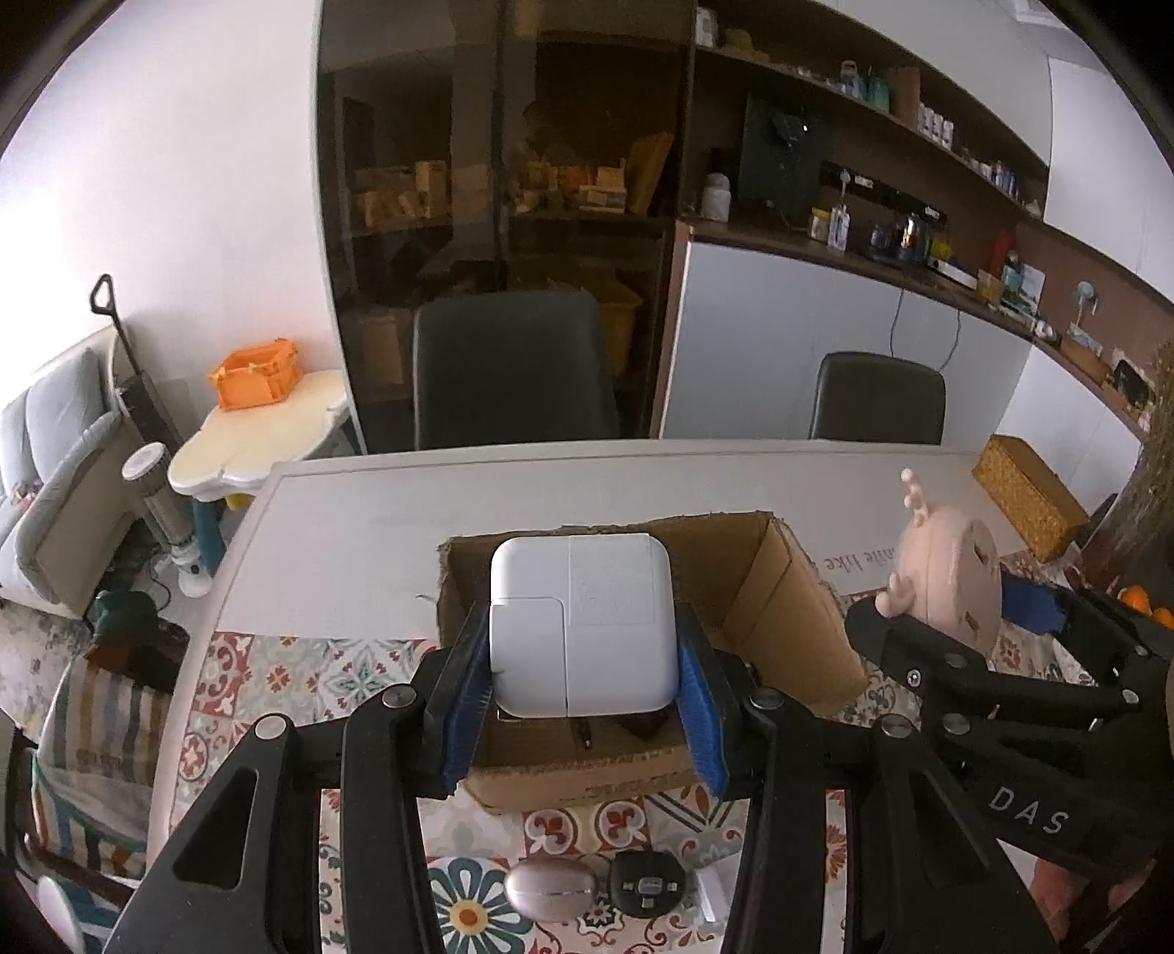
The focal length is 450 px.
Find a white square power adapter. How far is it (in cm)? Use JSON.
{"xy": [583, 624], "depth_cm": 9.8}
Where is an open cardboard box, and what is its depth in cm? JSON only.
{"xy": [778, 609], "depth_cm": 30.6}
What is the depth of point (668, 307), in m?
1.00
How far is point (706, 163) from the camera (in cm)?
101.5
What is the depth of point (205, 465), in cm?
93.6
